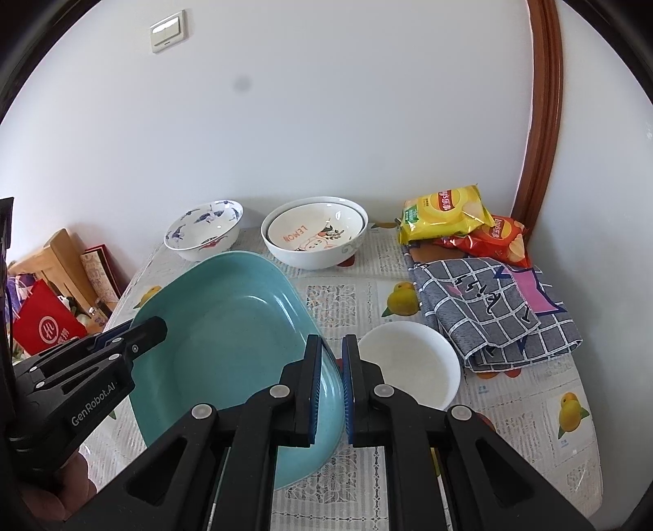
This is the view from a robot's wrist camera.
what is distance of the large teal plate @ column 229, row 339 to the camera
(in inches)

6.0 inches

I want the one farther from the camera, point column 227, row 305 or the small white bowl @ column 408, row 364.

the small white bowl @ column 408, row 364

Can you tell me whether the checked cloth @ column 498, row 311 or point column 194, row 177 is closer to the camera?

the checked cloth @ column 498, row 311

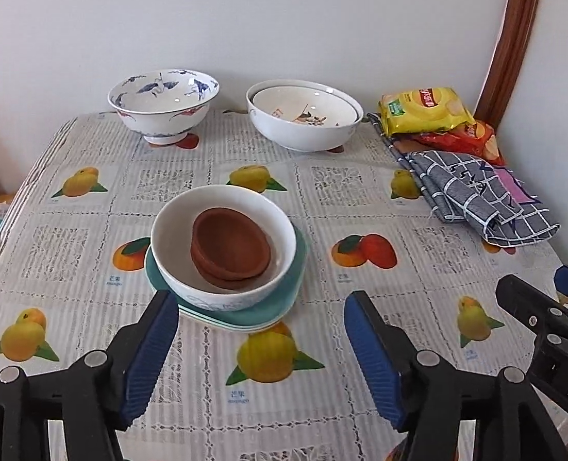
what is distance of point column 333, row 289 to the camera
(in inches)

13.1 inches

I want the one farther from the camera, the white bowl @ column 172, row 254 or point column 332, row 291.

point column 332, row 291

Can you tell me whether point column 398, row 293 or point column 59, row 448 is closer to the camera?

point column 59, row 448

